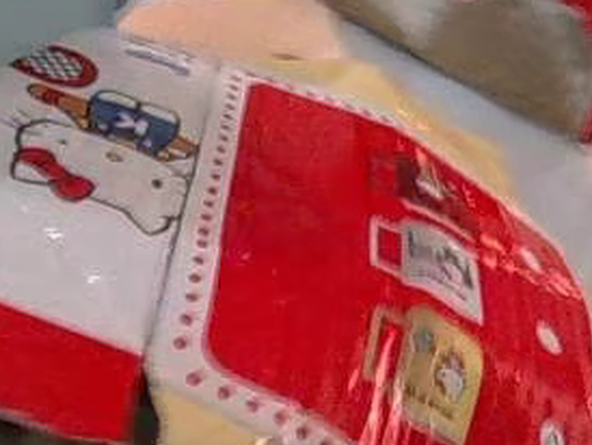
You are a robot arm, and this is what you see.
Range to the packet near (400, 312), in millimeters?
It's roughly 101 millimeters from the lens.
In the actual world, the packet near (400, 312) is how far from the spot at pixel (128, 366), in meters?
Looks like 0.032 meters.
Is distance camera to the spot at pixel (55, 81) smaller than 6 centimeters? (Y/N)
N.
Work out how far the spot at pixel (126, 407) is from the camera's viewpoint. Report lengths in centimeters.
Roughly 8.5 centimeters.
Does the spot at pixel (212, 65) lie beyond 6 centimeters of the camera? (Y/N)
Y.
